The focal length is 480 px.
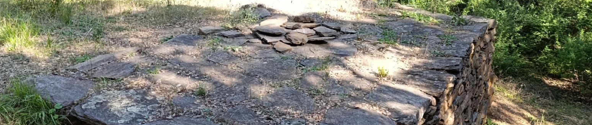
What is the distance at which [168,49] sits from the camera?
13.9 feet

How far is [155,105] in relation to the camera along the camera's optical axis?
3058mm

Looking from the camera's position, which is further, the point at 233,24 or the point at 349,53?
the point at 233,24

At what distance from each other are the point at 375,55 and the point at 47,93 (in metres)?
2.59

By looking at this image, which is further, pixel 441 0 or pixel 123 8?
pixel 441 0

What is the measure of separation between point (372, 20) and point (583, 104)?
11.2 feet

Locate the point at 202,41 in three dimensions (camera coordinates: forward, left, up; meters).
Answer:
(4.56, 0.89, 0.20)

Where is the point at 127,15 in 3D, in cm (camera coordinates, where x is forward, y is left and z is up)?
(563, 199, 56)

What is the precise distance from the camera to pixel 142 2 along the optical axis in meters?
6.16

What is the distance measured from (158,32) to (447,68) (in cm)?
287

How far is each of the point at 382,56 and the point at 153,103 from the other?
6.69 ft

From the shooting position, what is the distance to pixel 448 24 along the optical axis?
218 inches

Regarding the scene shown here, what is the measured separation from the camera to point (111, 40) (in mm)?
4638

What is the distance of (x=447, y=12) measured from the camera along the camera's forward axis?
22.7 feet

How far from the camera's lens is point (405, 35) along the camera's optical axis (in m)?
5.01

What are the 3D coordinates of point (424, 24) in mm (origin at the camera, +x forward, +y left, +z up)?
(5557, -1477, 436)

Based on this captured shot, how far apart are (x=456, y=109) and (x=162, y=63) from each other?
252 cm

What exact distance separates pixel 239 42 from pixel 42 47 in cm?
174

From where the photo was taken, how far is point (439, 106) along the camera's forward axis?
3496 millimetres

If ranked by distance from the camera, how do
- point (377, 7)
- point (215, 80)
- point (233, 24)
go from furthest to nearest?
point (377, 7)
point (233, 24)
point (215, 80)

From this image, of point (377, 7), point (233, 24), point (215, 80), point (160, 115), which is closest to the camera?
point (160, 115)

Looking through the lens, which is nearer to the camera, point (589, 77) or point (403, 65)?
point (403, 65)

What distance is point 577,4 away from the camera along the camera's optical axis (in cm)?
715
